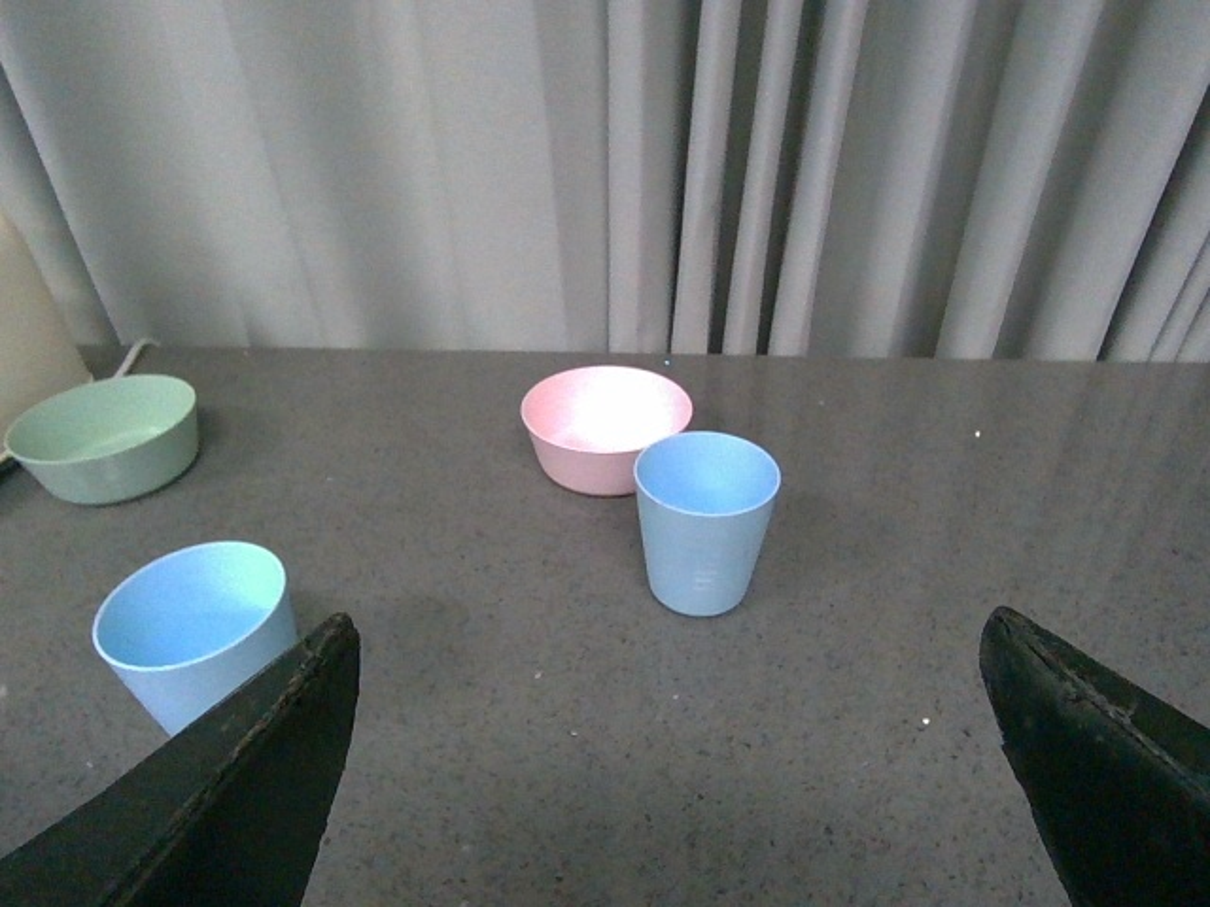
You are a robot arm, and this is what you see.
<question>What is the true length of the cup at pixel [708, 482], not its size in pixels?</question>
<answer>103 mm</answer>
<question>narrower than 50 mm, the cup at pixel [708, 482]? (yes/no)</question>
<answer>no</answer>
<question>How wide is the pink bowl at pixel [590, 416], so I know how far to open the claw?</question>
<answer>105 mm</answer>
<question>Can you tell me which is farther away, the pink bowl at pixel [590, 416] or the cup at pixel [708, 482]?</question>
<answer>the pink bowl</answer>
